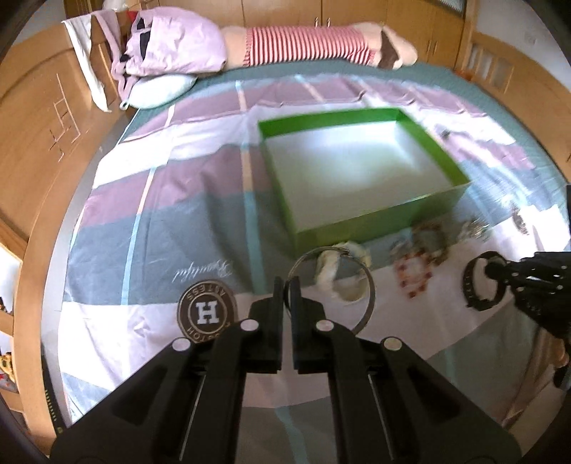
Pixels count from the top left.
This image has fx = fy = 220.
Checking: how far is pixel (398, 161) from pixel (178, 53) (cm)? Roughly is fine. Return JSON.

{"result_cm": 66}

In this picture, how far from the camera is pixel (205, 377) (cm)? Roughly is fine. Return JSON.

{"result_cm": 5}

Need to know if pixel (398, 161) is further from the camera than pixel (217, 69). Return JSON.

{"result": false}

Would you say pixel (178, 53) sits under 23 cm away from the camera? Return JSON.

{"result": false}

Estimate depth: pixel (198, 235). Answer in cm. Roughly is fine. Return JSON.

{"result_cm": 28}

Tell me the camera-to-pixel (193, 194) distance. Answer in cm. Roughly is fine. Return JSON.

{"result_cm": 32}

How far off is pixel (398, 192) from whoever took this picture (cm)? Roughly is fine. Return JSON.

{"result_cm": 31}

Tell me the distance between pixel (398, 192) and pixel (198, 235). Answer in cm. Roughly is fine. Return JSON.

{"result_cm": 30}

